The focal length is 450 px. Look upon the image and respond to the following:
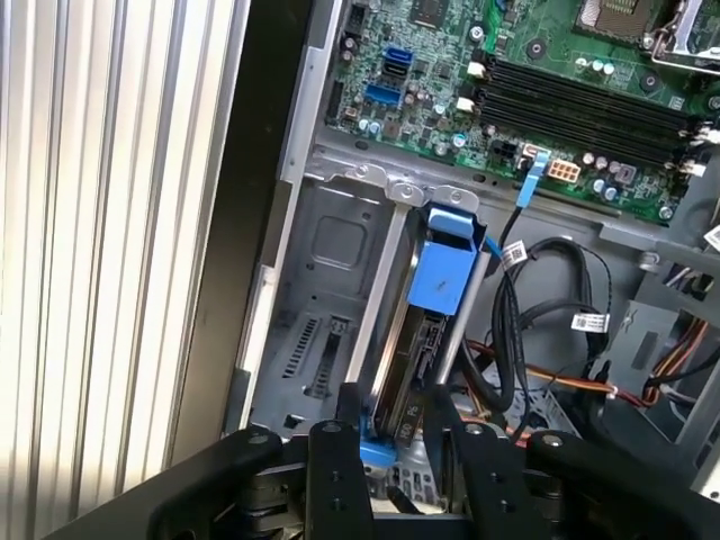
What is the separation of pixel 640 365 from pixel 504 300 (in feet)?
0.32

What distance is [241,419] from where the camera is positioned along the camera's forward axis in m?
0.19

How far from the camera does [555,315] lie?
340mm

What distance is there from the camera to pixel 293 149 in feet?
0.51

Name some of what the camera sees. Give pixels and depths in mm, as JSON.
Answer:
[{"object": "disk", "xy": [412, 343], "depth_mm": 190}]

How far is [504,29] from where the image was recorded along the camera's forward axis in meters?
0.28

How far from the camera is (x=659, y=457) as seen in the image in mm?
249

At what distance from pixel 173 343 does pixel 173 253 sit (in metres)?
0.08

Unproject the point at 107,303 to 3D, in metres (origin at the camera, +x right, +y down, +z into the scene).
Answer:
(-0.209, 0.023, 0.364)

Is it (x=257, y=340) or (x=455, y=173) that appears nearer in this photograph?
(x=257, y=340)

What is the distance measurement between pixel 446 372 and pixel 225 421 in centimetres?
9.7

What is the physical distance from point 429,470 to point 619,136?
0.788 ft

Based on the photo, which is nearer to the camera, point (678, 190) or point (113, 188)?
point (678, 190)

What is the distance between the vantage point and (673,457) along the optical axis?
24.3 centimetres

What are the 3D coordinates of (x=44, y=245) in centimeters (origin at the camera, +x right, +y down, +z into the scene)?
(-25.5, -2.4, 35.5)

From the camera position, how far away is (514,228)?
1.069ft

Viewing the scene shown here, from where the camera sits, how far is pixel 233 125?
149mm
